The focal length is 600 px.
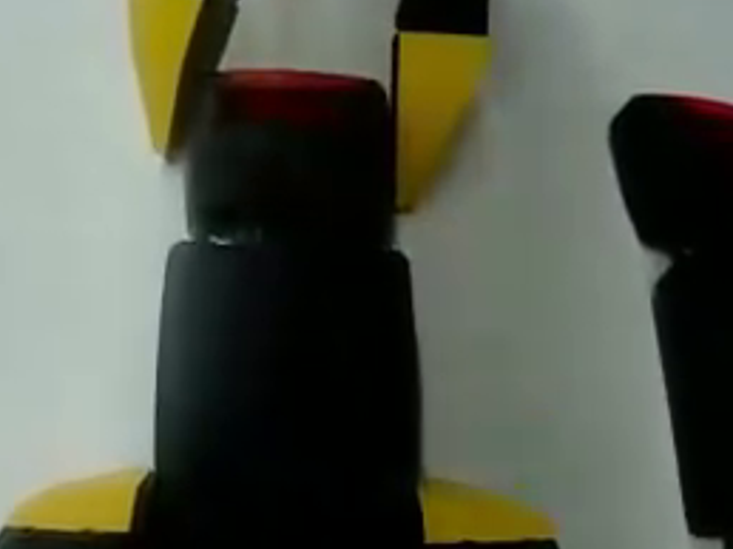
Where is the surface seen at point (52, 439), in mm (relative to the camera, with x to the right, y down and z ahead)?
(-71, 41, 123)

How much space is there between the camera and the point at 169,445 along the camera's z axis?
9.8 centimetres

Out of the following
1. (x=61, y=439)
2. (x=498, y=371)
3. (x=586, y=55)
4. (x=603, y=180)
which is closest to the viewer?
(x=61, y=439)

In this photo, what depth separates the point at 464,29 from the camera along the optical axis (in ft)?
0.428

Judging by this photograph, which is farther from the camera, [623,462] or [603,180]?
[603,180]

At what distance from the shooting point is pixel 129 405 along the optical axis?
0.426ft

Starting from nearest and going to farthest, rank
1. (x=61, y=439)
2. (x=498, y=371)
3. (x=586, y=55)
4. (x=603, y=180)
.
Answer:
(x=61, y=439) < (x=498, y=371) < (x=603, y=180) < (x=586, y=55)

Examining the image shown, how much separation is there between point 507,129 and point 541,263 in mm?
45

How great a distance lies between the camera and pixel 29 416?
0.124 meters

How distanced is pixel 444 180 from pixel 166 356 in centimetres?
9.3

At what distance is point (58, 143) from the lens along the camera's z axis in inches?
6.12

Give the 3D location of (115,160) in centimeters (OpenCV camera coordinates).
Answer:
(-7.0, -3.1, 15.6)

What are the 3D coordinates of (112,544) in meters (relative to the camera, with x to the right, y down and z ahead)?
(-0.037, 0.043, 0.081)

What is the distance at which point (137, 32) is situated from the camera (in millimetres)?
137

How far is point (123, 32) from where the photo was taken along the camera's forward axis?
0.176m

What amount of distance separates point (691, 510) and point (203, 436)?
124 mm

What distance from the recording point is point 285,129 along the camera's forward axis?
13.7 cm

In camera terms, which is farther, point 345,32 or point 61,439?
point 345,32

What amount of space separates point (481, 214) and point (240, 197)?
2.69 inches

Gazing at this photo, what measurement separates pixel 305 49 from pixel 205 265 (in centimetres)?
9.8

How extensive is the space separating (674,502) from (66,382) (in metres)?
0.157

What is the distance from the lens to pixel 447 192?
167mm
